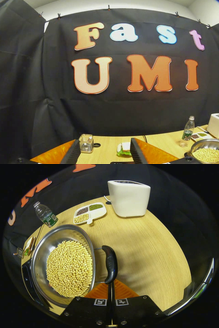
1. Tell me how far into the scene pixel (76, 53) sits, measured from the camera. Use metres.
Around 0.786 metres.
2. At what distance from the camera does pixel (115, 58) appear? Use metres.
Around 0.752 metres.
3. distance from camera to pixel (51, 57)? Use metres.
Around 0.784 metres.
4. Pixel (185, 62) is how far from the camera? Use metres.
Around 0.691 metres.
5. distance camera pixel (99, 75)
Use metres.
Around 0.763 metres.
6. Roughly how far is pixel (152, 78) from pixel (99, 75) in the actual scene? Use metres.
Around 0.376 metres.
